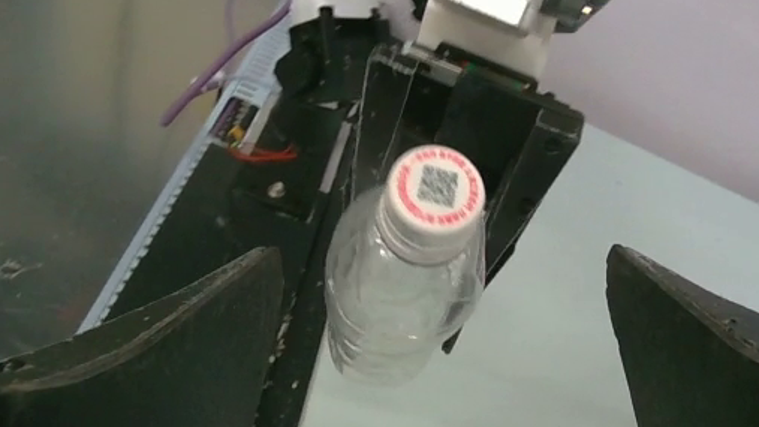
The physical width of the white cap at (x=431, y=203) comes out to 2.9 centimeters.
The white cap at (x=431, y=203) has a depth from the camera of 16.7 centimeters.
